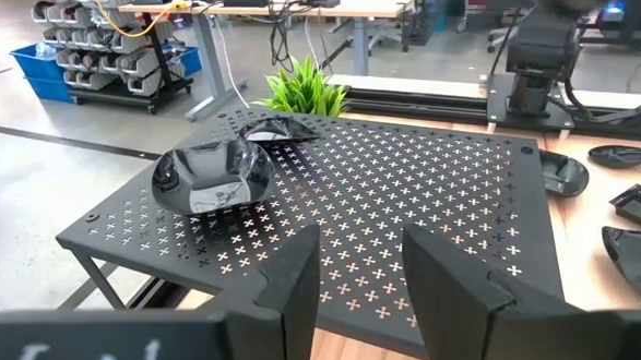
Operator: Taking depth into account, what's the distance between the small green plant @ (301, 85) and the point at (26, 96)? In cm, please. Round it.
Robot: About 399cm, straight-line.
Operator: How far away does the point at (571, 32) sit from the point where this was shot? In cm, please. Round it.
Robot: It's roughly 48cm from the lens.
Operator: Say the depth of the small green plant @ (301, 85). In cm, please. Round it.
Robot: Its depth is about 43cm.
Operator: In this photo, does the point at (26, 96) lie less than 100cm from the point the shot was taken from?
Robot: No.
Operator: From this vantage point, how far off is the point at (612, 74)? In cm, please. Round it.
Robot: The camera is 283cm from the point at (612, 74).
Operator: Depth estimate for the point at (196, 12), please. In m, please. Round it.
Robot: Roughly 2.12m from the viewpoint.
